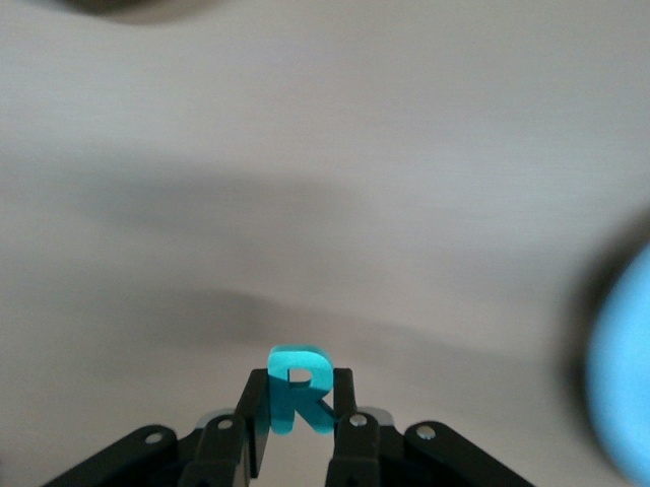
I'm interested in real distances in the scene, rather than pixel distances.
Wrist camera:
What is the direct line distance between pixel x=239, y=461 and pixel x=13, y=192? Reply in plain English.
Best guess: 233 millimeters.
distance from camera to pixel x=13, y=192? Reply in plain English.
Close to 234 millimeters.
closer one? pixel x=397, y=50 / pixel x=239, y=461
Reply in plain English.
Pixel x=239, y=461 is closer to the camera.
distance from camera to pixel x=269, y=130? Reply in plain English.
Approximately 224 millimeters.
